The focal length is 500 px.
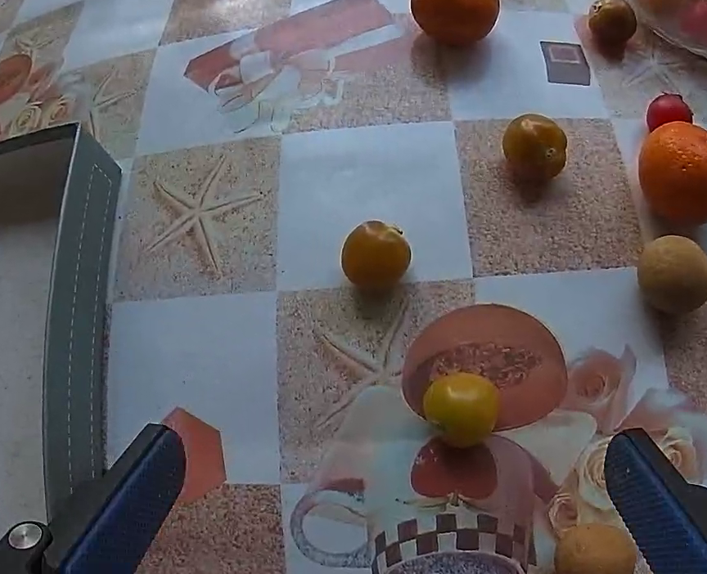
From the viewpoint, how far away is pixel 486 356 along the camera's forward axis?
0.509ft

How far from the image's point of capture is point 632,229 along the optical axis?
162 millimetres

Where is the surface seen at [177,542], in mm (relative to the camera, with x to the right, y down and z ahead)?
(-61, 86, 148)

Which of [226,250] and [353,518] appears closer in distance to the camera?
[353,518]

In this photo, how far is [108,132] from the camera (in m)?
0.200

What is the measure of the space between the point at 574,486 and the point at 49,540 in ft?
0.468

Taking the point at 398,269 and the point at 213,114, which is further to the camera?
the point at 213,114

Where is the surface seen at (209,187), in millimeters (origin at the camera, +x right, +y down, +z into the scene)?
(-55, -38, 185)

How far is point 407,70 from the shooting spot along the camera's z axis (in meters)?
0.191

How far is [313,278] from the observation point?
169 mm

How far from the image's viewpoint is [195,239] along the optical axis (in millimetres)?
179

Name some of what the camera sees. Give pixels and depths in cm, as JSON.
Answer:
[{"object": "yellow tomato", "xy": [459, 409], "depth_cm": 13.6}]

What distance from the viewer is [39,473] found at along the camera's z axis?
154mm

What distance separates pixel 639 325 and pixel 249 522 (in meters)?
0.145

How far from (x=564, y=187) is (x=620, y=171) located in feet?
0.085

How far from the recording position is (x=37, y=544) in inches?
2.50

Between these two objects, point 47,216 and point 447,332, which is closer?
point 447,332

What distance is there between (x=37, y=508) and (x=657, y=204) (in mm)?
252
